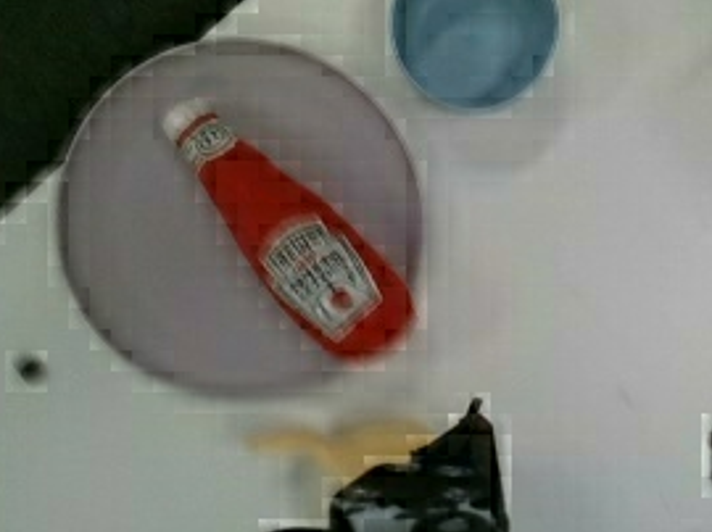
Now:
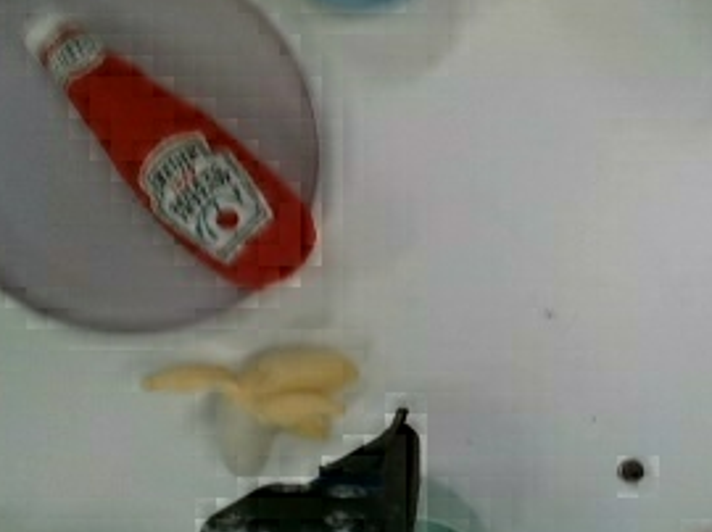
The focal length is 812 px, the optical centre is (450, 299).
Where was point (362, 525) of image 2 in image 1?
on the gripper
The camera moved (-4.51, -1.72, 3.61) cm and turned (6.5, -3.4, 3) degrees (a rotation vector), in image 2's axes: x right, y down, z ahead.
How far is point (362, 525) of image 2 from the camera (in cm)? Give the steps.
In image 1: it moves with the camera, so can't triangulate
Depth: about 11.1 cm
